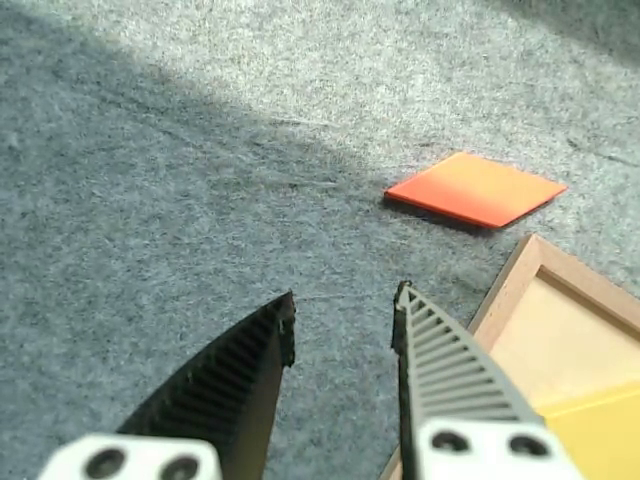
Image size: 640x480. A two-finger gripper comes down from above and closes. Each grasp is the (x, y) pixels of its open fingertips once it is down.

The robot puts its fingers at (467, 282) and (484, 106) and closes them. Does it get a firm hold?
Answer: Yes

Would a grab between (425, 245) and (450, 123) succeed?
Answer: Yes

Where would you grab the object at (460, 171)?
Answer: [[455, 248], [486, 137]]

